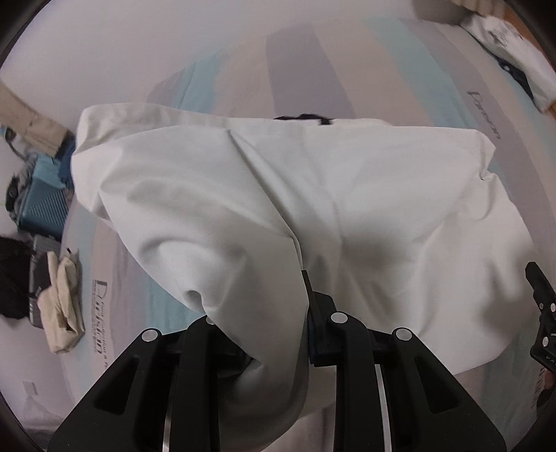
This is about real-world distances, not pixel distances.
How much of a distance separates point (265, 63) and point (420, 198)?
468 mm

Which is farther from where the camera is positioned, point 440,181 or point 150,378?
point 440,181

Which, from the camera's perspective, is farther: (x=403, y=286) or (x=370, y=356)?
(x=403, y=286)

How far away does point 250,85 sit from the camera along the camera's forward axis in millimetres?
411

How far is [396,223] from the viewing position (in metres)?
0.219

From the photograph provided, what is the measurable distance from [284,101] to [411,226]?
0.326m

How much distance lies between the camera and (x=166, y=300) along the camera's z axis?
310 millimetres

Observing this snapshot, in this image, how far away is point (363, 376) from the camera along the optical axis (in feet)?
0.164

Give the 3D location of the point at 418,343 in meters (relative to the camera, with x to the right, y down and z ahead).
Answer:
(0.054, 0.044, 0.059)

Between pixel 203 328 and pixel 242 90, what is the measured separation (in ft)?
1.616

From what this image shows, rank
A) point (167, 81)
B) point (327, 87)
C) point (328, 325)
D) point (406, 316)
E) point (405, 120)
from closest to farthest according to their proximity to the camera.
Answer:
point (328, 325)
point (406, 316)
point (405, 120)
point (327, 87)
point (167, 81)

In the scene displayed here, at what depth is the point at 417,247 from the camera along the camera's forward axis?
216 millimetres

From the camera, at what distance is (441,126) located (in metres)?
0.268

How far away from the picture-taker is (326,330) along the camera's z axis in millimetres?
77

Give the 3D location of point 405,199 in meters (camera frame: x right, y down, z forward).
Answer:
(0.150, -0.034, 0.216)

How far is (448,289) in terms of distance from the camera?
192 millimetres

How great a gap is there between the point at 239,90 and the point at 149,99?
1.203 feet

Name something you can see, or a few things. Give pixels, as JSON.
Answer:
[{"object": "white garment", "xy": [348, 194]}]
